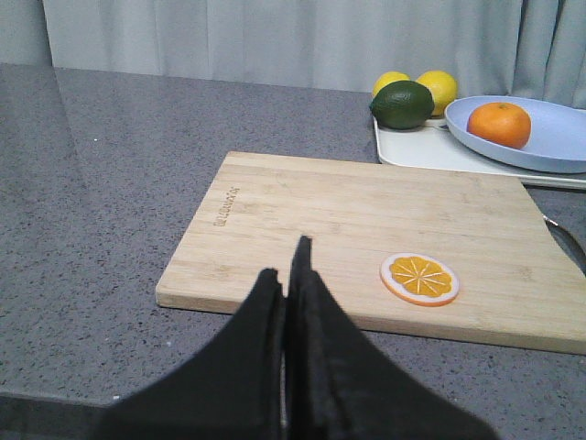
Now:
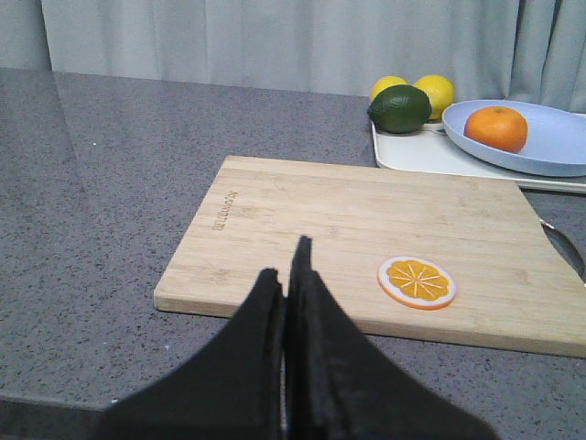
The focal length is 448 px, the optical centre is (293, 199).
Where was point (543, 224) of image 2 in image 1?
[546, 220]
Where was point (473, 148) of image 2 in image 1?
[476, 143]
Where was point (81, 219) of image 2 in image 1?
[82, 215]
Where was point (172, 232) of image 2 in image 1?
[174, 228]
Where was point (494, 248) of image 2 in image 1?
[498, 245]
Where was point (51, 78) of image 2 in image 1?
[52, 73]
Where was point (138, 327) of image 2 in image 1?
[140, 324]
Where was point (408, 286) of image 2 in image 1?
[411, 283]
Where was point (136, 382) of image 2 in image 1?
[138, 379]
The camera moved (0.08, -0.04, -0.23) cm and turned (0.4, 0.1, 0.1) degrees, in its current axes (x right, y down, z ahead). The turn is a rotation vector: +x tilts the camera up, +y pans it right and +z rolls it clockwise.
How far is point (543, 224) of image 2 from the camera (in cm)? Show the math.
In image 1: (546, 220)
Lens distortion: small
With the camera's turn undone = (546, 220) rotated by (-0.4, -0.1, -0.1) degrees = (545, 223)
Parallax in x = 545 - 543 = 2 px, too small to triangulate
Depth by eye ≈ 44.9 cm
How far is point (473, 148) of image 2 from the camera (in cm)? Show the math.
In image 1: (476, 143)
Lens distortion: small
With the camera's turn undone = (476, 143) rotated by (-0.4, -0.1, -0.1) degrees = (475, 146)
Parallax in x = 475 - 473 = 2 px, too small to triangulate
Depth by eye ≈ 56.1 cm
